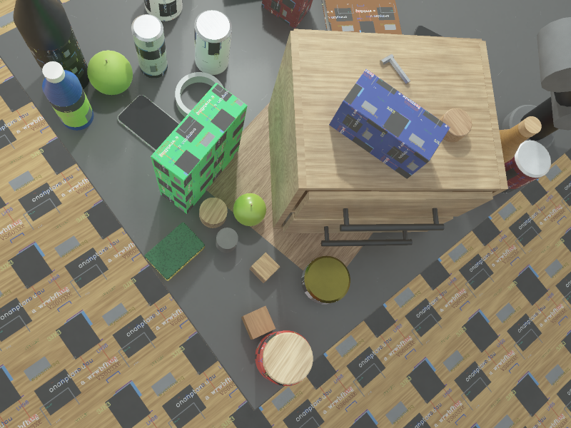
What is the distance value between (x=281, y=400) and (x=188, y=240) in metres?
0.962

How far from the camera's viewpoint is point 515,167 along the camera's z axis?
964mm

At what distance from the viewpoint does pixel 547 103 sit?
985 mm

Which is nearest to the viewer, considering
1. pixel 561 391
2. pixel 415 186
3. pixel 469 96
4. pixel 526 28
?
pixel 415 186

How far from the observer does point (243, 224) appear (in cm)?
92.9

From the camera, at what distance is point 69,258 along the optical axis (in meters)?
1.676

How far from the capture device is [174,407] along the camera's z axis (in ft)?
5.310

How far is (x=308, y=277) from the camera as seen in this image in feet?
3.008

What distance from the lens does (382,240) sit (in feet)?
3.001

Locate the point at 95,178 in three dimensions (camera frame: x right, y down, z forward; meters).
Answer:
(-0.344, -0.064, 0.935)

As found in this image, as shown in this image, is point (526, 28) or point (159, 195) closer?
point (159, 195)

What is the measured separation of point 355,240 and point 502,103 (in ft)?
1.616

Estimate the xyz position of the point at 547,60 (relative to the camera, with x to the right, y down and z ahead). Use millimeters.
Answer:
(405, -237, 798)

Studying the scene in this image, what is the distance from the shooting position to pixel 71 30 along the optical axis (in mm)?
839

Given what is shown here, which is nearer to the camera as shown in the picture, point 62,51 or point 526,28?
point 62,51

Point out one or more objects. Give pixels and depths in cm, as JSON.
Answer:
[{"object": "box", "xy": [389, 125], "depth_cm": 67.1}, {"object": "cylinder", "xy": [457, 124], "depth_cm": 74.7}, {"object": "cube", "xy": [264, 267], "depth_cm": 90.7}, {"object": "bottle", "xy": [66, 96], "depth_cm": 83.6}]

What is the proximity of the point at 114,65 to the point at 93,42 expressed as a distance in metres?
0.124

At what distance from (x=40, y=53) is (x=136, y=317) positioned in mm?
1028
